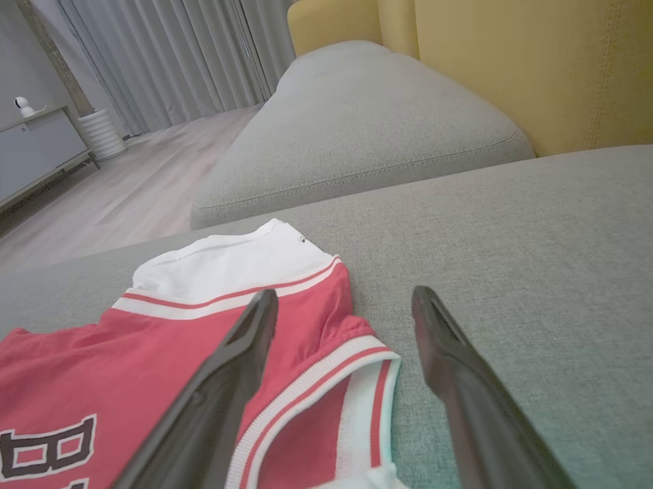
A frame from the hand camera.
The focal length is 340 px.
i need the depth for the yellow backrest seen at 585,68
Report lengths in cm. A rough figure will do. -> 40 centimetres
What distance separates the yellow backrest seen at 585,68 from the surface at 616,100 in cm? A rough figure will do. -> 5 centimetres
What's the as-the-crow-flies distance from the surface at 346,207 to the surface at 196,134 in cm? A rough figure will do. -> 293 centimetres
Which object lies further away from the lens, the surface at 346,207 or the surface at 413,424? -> The surface at 346,207
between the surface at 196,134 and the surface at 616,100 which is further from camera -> The surface at 196,134
